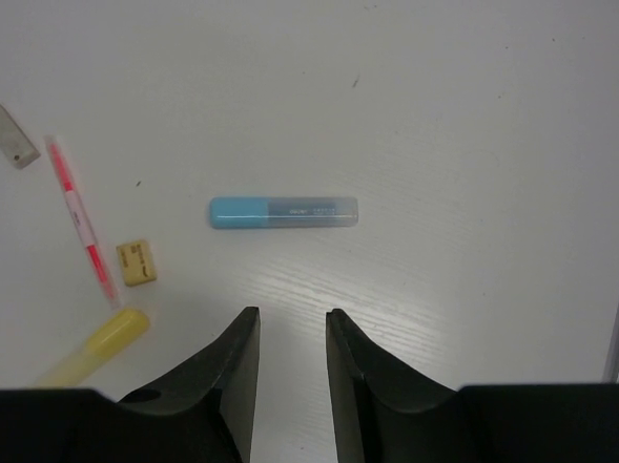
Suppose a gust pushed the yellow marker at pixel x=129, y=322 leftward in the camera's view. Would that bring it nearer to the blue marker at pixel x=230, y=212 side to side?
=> No.
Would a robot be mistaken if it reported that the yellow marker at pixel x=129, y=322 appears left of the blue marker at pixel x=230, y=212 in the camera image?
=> No.
